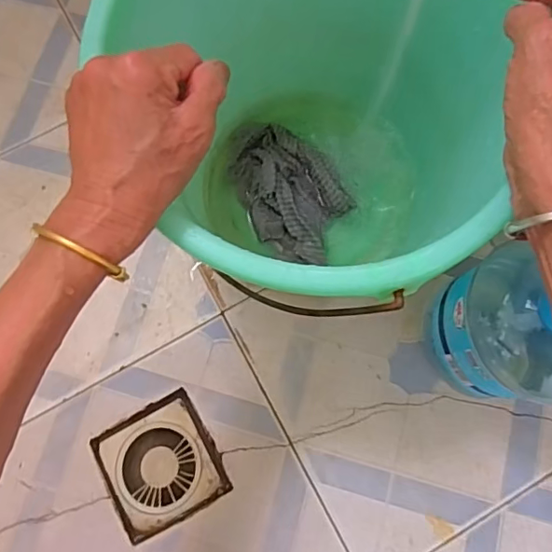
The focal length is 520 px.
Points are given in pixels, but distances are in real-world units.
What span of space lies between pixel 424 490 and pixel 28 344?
427 millimetres

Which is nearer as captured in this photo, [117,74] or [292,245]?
[117,74]

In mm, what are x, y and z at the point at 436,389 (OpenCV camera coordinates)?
(168, 117, 550)

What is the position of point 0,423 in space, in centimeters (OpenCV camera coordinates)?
(-12.4, 6.6, 24.2)

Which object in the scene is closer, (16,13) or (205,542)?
(205,542)

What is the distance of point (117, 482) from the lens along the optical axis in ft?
1.785

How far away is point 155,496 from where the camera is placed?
543 mm

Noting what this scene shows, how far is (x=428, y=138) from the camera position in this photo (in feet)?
1.698

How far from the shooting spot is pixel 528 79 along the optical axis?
0.247 meters

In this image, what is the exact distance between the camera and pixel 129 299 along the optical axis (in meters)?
0.575

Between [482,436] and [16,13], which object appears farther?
[16,13]

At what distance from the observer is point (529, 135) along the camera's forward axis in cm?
24.8

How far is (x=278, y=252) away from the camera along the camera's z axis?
553 millimetres

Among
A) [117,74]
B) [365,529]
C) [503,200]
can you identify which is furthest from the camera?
[365,529]

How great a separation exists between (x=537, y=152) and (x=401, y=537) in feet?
1.363

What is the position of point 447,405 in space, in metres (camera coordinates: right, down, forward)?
(0.175, 0.131, 0.541)

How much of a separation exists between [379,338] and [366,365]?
0.031 m

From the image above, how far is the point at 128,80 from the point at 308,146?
32.1cm

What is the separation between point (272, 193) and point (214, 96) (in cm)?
26.2

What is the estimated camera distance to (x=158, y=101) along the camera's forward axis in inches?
10.12

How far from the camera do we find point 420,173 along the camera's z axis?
1.761 feet

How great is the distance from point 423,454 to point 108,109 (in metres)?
0.447

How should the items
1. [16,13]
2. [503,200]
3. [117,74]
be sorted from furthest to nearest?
[16,13], [503,200], [117,74]
